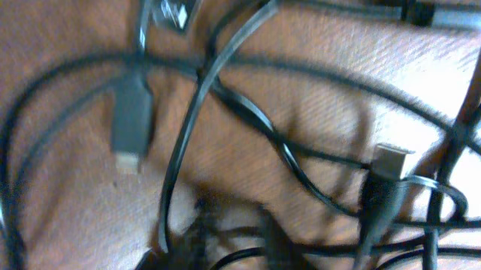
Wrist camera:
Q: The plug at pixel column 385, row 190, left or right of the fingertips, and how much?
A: Something like 5.3cm right.
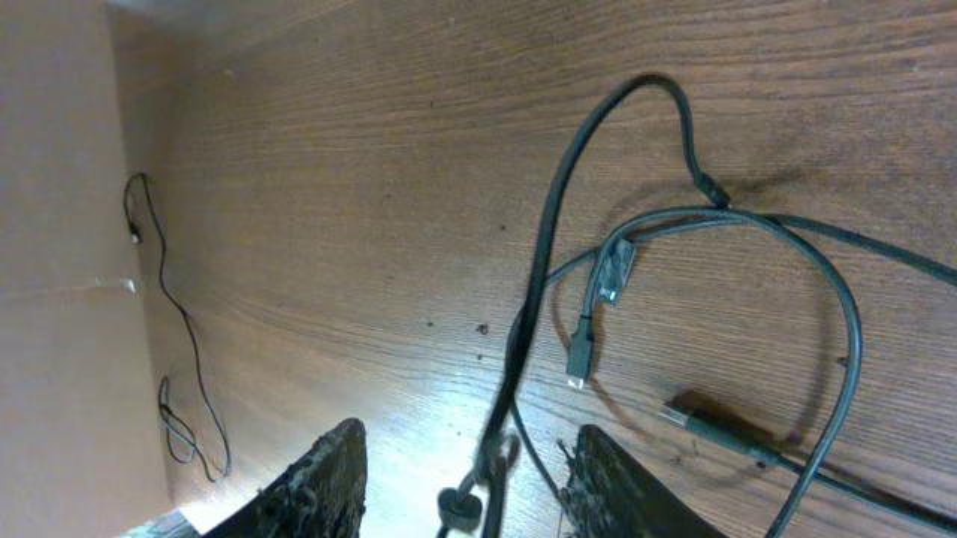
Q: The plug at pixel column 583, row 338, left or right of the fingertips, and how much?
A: Something like 5.7cm right.
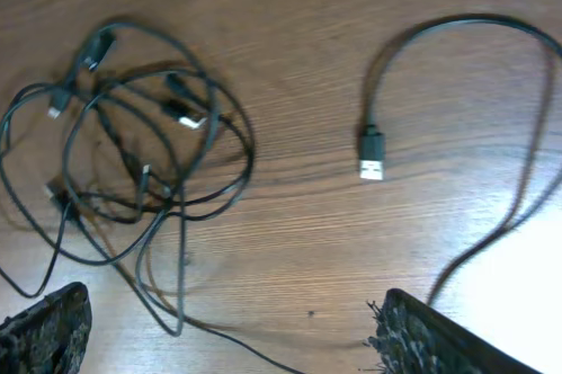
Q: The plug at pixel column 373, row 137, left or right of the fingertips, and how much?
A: Something like 8.3cm right.
